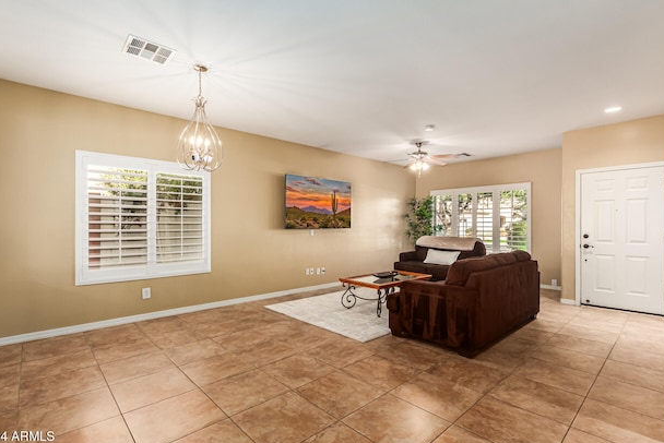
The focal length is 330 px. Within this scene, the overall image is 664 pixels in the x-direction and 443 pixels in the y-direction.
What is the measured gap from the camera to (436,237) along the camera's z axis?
6.96 meters

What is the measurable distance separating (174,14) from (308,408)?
115 inches

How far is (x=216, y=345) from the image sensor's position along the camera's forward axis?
343cm

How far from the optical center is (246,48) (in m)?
2.83

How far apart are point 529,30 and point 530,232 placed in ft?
17.0

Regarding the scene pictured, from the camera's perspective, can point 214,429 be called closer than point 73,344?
Yes

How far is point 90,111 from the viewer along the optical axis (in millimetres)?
3936

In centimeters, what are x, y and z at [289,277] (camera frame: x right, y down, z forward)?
(-76, 102, 596)

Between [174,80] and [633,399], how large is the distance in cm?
481

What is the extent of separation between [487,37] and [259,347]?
345 centimetres

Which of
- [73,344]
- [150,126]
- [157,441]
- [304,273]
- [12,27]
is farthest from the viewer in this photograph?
[304,273]

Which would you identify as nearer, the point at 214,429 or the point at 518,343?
the point at 214,429

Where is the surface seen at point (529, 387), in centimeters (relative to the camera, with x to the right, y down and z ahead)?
(151, 128, 257)

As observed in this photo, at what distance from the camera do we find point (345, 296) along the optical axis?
5591 millimetres

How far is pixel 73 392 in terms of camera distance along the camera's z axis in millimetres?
2454

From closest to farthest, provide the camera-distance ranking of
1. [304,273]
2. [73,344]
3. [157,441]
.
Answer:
[157,441]
[73,344]
[304,273]

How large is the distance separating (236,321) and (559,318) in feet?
14.0

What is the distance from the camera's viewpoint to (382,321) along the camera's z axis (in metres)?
4.25

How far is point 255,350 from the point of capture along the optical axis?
3.29 m

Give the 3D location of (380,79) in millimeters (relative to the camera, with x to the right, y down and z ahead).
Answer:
(495, -1458, 3436)

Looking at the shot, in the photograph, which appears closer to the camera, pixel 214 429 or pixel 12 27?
pixel 214 429

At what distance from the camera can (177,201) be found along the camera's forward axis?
4576 mm

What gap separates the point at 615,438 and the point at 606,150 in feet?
14.4
